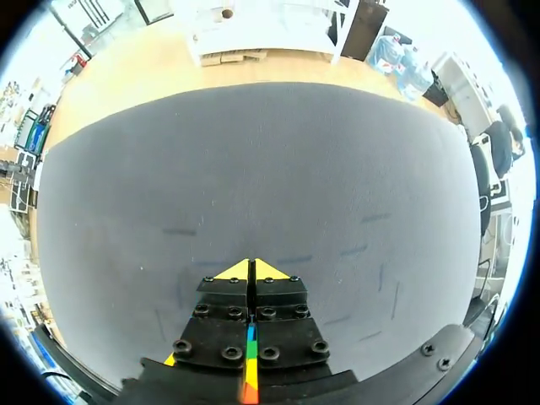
(1) Which is the far one, the point at (159, 107) or the point at (386, 196)?
Solution: The point at (159, 107)
(2) Give me the range from the camera to the point at (280, 160). (in mm)
Solution: 180 millimetres
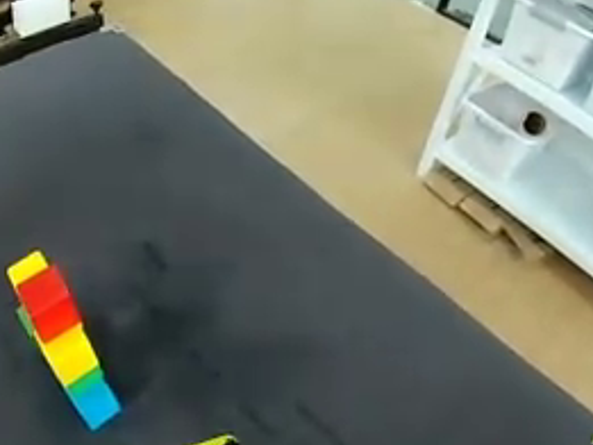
(3) Which is the far one, the point at (371, 123) or the point at (462, 207)?
Solution: The point at (371, 123)
(4) Give me the range from the camera to the point at (391, 155). (in mm)
Solution: 1779 millimetres
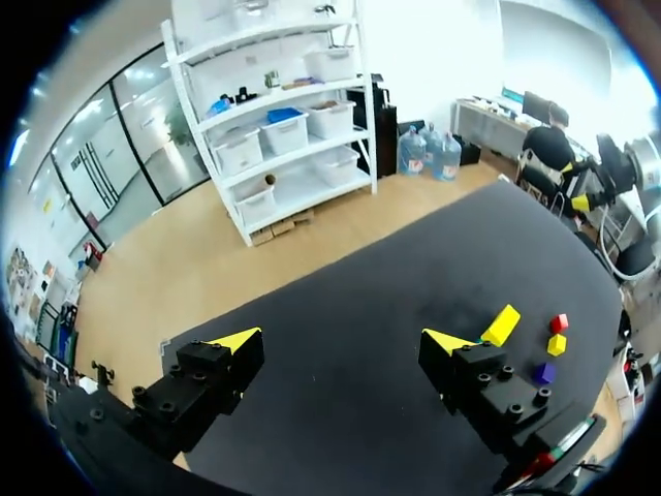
(5) Which is the far one, the point at (481, 369) or the point at (209, 284)?
Solution: The point at (209, 284)
(6) Give me the range from the camera to the point at (324, 144). (in mm)
Solution: 1288 millimetres
